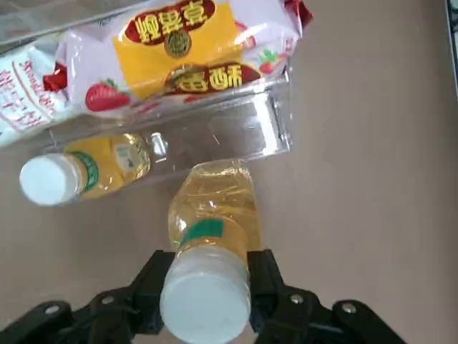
**Question:** If objects in the photo were listed from top to bottom, which of the juice bottle at <94, 166> or the white cap at <205, 306> would come later?
**Answer:** the white cap

**Question:** Loading items starting from the right side of the image, is the juice bottle at <94, 166> loaded after or before the white cap at <205, 306>?
**Answer:** after

**Question:** Suppose I rotate this shot 90° clockwise to make it portrait. Will the white cap at <205, 306> sit higher or lower in the frame than the juice bottle at <94, 166>?
**Answer:** lower

**Question:** In a camera coordinate system whose z axis points into the scene, would the white cap at <205, 306> sit at a lower z than the juice bottle at <94, 166>?
**Answer:** yes

